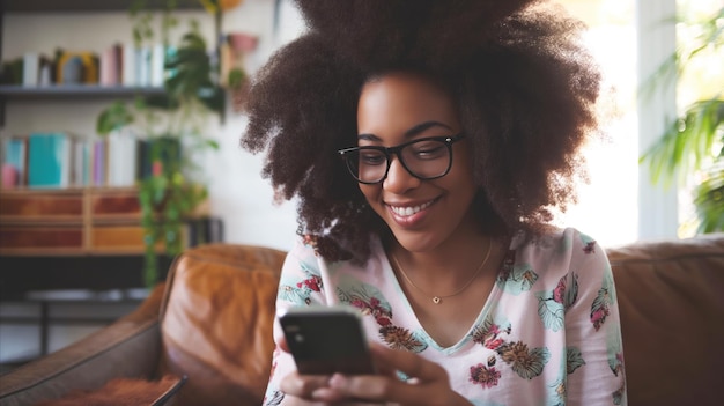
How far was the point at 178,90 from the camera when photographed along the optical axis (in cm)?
307

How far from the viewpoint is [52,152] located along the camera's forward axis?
3137 mm

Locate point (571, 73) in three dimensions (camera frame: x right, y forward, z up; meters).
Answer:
(0.33, 0.99, 0.20)

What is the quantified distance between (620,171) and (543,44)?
1881mm

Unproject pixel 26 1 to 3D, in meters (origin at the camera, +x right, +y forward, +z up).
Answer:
(-1.75, 3.29, 1.05)

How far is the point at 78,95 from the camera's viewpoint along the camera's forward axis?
10.8 feet

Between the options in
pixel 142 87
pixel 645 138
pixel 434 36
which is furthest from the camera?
pixel 142 87

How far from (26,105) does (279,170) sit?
9.45 ft

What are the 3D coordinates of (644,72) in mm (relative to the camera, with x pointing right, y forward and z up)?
(1119, 2496, 517)

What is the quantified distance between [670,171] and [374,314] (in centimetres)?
108

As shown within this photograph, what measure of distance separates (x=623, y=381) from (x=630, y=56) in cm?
222

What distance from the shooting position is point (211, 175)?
3.39 m

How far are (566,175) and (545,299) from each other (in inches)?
8.1

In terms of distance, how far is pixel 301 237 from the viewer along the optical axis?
1.12 meters

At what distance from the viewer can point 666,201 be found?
8.16 feet

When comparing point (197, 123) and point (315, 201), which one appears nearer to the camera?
point (315, 201)

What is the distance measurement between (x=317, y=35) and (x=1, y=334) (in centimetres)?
313

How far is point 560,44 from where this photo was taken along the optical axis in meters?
1.01

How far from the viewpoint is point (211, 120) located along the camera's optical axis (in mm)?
3381

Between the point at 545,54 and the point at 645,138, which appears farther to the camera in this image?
the point at 645,138

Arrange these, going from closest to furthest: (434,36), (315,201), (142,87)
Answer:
1. (434,36)
2. (315,201)
3. (142,87)

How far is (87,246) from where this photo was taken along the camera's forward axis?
3.00 m

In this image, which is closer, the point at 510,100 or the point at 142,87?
the point at 510,100
